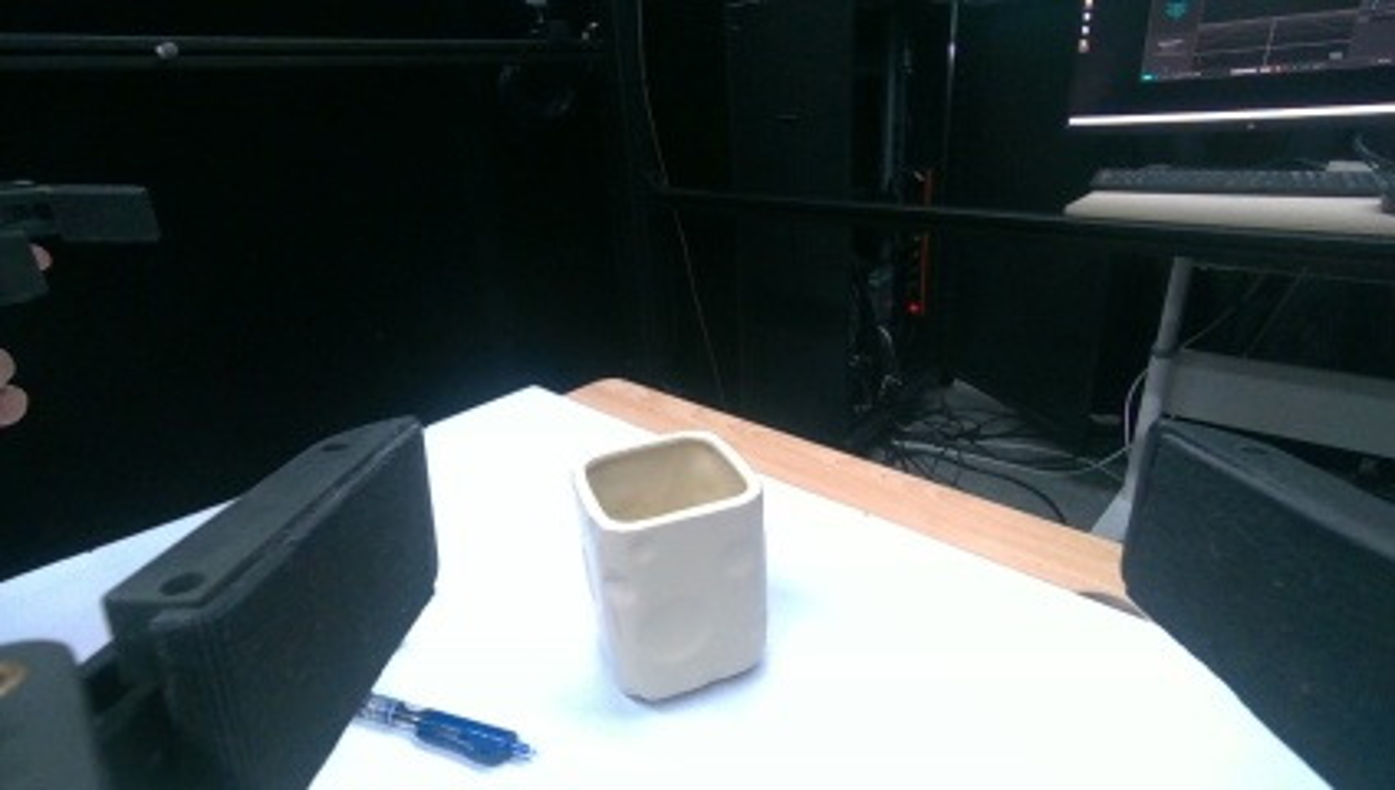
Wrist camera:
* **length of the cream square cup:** 12.4 cm
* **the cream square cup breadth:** 8.1 cm
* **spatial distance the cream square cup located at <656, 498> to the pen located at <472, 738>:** 14.7 cm
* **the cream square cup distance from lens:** 39.6 cm
